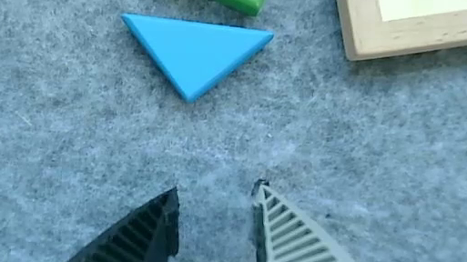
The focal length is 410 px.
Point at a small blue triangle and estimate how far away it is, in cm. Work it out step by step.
Location: (195, 54)
Opposite edges: (188, 100), (198, 21)
Span in the image = √((198 − 188)² + (100 − 21)²) = 80 px
Actual span ≈ 2.4 cm
Distance = focal length × actual span ÷ span in the image = 410 × 2.4 ÷ 80 = 12.3 cm
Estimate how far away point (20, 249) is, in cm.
12.5
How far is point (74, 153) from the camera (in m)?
0.13
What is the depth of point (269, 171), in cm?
12.7
